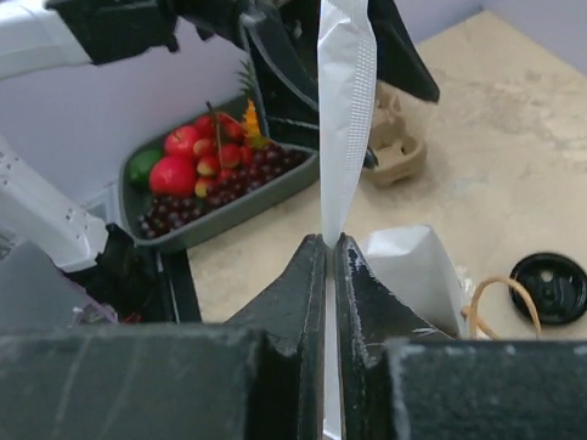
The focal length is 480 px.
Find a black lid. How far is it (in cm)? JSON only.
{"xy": [554, 280], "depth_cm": 56.7}
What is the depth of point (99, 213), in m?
0.88
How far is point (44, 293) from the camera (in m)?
0.79
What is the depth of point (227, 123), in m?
0.82
